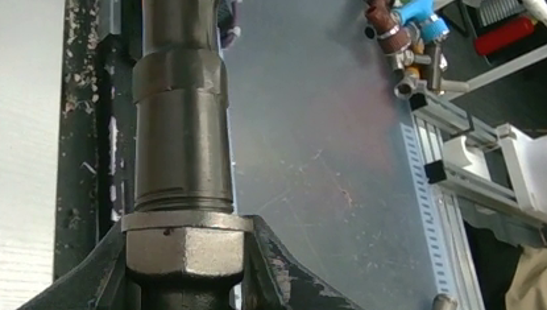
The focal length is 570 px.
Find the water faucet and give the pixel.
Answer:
(179, 111)

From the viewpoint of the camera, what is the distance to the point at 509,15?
4.292m

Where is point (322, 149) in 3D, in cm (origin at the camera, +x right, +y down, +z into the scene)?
(5.1, -0.6, 63.1)

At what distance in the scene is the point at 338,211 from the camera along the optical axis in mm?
611

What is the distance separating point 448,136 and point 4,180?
2.377 feet

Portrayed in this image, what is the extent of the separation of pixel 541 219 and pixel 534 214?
40mm

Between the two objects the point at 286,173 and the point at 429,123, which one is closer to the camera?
the point at 286,173

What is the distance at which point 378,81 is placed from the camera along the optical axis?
0.799m

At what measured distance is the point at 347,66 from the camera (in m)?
0.746

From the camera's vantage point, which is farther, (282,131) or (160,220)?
(282,131)

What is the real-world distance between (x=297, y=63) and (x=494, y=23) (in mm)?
4071

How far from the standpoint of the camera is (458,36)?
3.991 m

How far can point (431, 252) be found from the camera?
739mm

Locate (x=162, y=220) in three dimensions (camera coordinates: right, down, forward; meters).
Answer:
(-0.022, 0.013, 0.109)

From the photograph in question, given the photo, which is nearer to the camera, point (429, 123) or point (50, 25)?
point (50, 25)

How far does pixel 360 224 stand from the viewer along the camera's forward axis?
0.636 metres

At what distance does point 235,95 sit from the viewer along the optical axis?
21.60 inches

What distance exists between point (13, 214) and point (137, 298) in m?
0.264
